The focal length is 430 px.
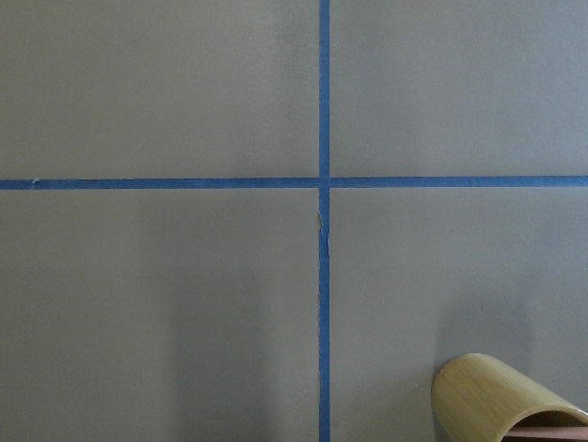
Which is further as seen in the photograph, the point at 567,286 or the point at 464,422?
the point at 567,286

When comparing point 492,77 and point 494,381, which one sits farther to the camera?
point 492,77

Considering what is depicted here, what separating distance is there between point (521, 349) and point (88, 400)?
0.41 m

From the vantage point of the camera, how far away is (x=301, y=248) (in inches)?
16.16

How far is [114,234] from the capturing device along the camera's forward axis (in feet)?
1.37

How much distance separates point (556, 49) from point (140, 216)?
1.422 feet

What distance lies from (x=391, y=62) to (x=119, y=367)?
393 mm

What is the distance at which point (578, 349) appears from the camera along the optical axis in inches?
15.50

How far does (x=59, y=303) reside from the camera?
41.6 cm

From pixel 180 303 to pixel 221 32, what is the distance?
0.27 meters

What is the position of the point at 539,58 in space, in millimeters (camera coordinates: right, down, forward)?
(236, -157, 414)

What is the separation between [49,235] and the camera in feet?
1.38

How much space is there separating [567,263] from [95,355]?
452 millimetres

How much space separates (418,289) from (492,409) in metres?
0.13

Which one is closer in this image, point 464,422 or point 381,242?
point 464,422

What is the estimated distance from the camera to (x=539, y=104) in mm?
411

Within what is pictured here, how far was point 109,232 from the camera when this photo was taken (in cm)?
41.9

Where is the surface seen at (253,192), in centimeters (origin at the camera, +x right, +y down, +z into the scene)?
(-3.9, -2.8, 41.6)

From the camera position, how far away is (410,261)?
1.331ft

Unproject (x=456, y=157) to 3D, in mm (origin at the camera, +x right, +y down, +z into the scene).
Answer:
(155, -60, 411)

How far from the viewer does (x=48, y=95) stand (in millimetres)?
431
